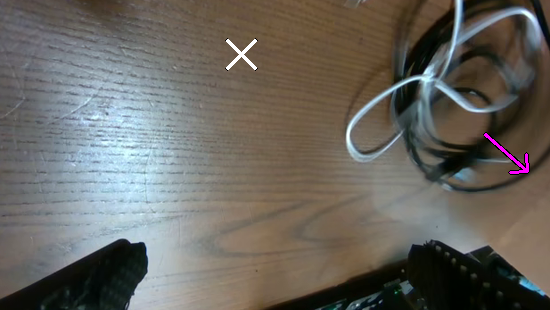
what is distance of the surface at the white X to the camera Depth: 15.6 cm.
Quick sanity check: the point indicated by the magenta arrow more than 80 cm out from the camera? No.
